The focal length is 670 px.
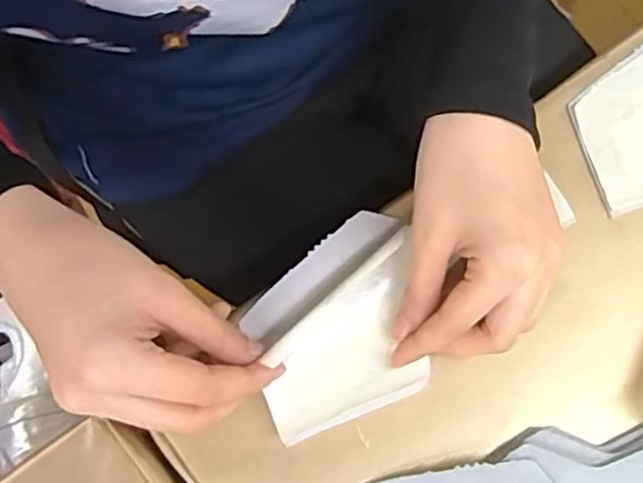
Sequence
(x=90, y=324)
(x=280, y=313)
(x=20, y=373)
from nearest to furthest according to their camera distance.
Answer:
1. (x=90, y=324)
2. (x=280, y=313)
3. (x=20, y=373)

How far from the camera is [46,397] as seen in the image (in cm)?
61.9

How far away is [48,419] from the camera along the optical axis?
0.605m

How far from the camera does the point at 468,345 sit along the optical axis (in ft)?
1.029

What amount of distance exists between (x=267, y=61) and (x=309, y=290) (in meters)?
0.145

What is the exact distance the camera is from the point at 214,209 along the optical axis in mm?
474

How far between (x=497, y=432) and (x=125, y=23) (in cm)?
25.8

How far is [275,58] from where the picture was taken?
40.9 centimetres

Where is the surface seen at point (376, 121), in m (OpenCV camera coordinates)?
(0.040, -0.082, 0.476)

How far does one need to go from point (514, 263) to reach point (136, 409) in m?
0.172

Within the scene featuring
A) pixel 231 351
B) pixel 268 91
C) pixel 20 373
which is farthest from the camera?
pixel 20 373

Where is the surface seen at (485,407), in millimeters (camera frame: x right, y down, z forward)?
(83, 83, 322)

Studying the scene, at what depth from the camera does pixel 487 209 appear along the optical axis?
28.2 cm

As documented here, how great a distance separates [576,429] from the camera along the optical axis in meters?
0.311

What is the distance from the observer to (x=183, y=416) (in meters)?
0.301

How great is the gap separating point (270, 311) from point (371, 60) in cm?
20.7

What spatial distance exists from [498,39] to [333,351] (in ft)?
0.537

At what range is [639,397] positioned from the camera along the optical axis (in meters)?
0.312

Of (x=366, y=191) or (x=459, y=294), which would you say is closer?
(x=459, y=294)

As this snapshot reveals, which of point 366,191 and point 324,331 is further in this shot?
point 366,191

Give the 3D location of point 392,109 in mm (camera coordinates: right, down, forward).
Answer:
(51, -90, 473)

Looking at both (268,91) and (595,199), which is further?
(268,91)

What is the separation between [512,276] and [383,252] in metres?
0.068
